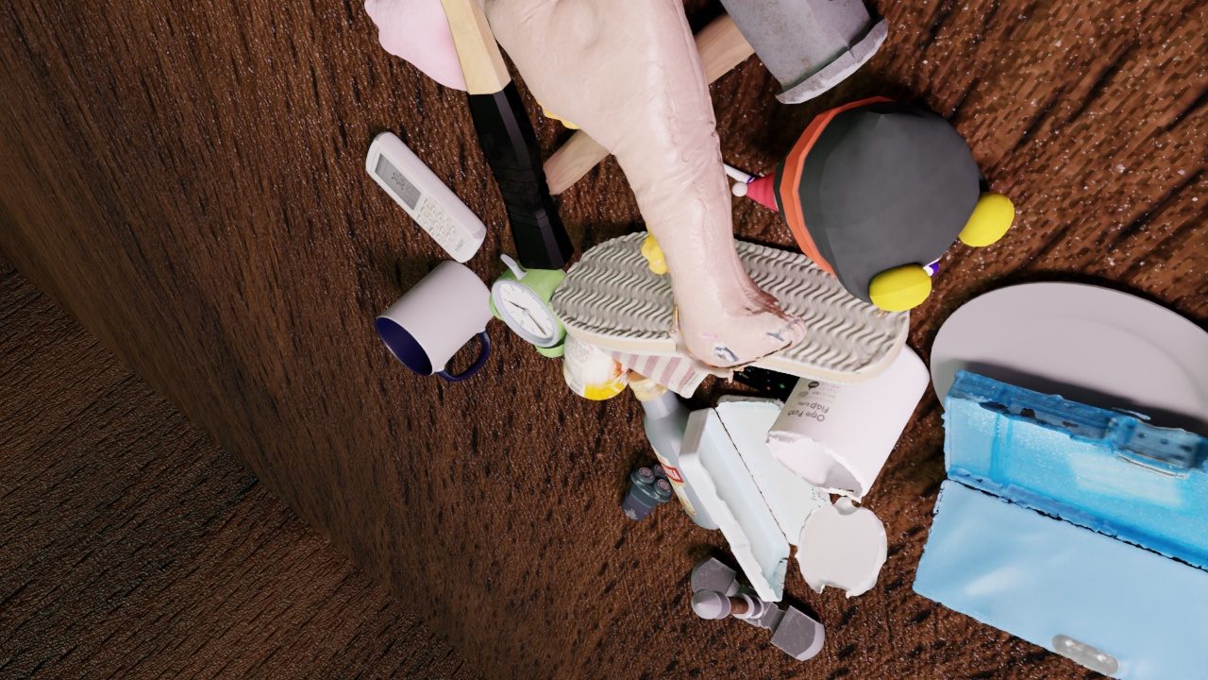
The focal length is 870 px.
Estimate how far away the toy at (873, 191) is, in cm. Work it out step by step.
Endpoints: (807, 257), (958, 132)
Physical span ≈ 10.6 cm
Span in pixels = √((958 − 807)² + (257 − 132)²) = 196 px
Depth = focal length × physical span / span in pixels = 870 × 10.6 / 196 = 47.1 cm
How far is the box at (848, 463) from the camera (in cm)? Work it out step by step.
Endpoints: (908, 346), (847, 595)
Physical span ≈ 17.2 cm
Span in pixels = √((908 − 847)² + (595 − 346)²) = 256 px
Depth = focal length × physical span / span in pixels = 870 × 17.2 / 256 = 58.5 cm
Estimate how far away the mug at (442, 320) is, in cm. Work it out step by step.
Endpoints: (399, 360), (486, 286)
Physical span ≈ 12.0 cm
Span in pixels = √((486 − 399)² + (360 − 286)²) = 114 px
Depth = focal length × physical span / span in pixels = 870 × 12.0 / 114 = 91.6 cm
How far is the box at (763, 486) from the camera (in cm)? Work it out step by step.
Endpoints: (689, 415), (781, 596)
Physical span ≈ 17.8 cm
Span in pixels = √((781 − 689)² + (596 − 415)²) = 203 px
Depth = focal length × physical span / span in pixels = 870 × 17.8 / 203 = 76.3 cm
